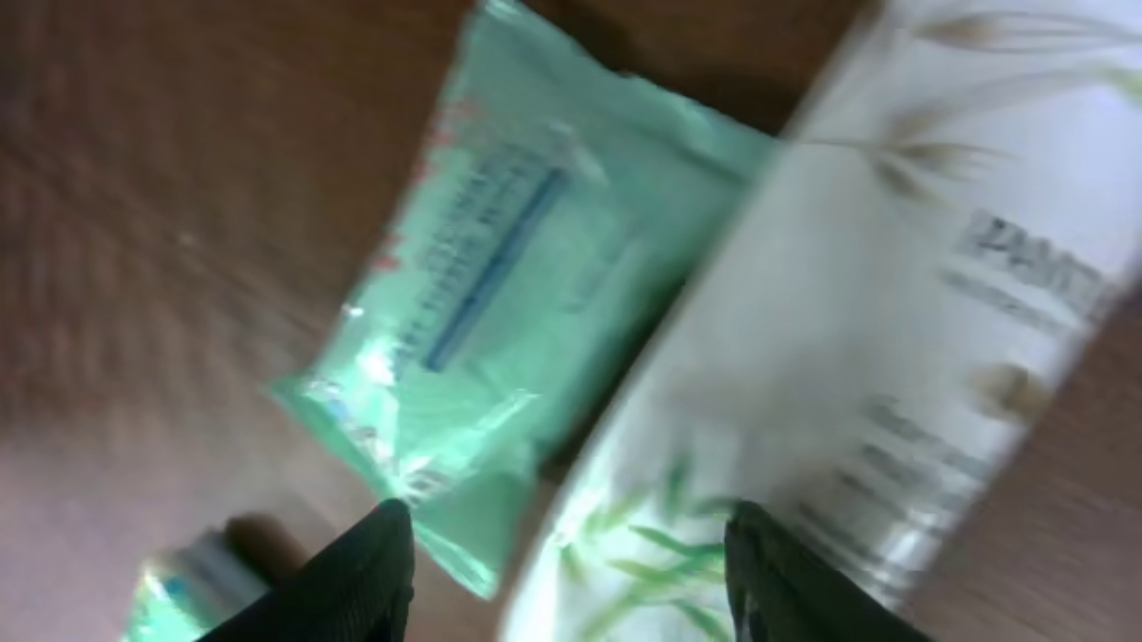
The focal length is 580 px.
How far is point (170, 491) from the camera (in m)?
0.238
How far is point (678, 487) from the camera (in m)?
0.097
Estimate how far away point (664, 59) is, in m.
0.139
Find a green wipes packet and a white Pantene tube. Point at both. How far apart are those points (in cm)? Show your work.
Green wipes packet: at (584, 172), depth ~ 12.0 cm
White Pantene tube: at (889, 312), depth ~ 8.5 cm
Difference in the image plane ~ 5.3 cm
Depth difference = 12.0 - 8.5 = 3.5 cm
Straight-line distance = sqrt(difference in the image plane**2 + depth difference**2) = sqrt(5.3**2 + 3.5**2) = 6.4 cm
